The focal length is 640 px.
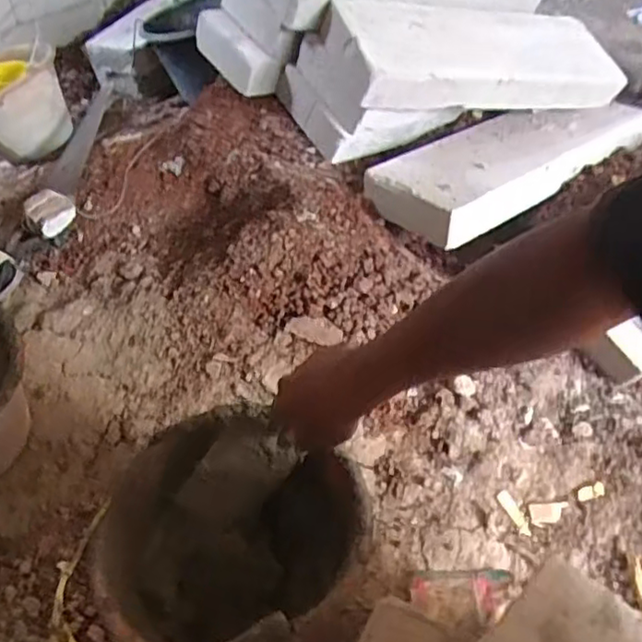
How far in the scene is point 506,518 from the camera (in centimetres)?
81.8

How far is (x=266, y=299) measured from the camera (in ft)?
3.20

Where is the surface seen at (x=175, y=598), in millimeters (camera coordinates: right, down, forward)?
(-153, 290, 677)

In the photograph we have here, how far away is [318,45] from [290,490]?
698mm

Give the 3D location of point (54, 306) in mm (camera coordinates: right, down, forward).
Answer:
(-451, -24, 1057)

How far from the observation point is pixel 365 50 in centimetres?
94.6

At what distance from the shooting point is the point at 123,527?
2.166 ft

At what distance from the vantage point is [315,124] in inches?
42.40

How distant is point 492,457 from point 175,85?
1.09 m

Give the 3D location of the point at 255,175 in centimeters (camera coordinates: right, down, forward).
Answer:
(-11.7, -25.8, 111.7)

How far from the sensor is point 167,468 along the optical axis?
69.1cm

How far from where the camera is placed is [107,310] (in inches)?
40.46

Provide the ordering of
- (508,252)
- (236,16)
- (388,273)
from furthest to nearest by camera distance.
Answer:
(236,16), (388,273), (508,252)

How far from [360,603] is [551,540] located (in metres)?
0.25

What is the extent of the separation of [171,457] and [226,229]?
542 millimetres

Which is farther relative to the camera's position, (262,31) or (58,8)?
(58,8)

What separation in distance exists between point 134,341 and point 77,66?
97.4cm

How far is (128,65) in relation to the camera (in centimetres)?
139.3

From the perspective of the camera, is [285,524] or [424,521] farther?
[424,521]

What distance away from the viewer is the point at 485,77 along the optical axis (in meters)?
1.06

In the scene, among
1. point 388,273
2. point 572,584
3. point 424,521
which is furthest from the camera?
point 388,273

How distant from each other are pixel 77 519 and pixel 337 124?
0.71m

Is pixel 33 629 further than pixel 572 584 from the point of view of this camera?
Yes
